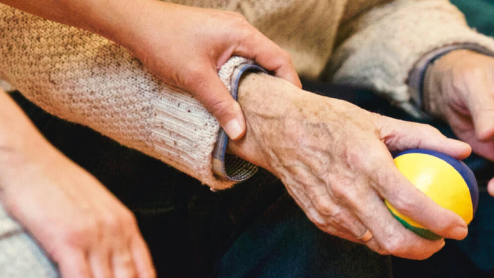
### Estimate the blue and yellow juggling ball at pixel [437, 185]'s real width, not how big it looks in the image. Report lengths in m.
0.063 m.

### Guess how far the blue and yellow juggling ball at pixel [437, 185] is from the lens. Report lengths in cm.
35.9 cm.

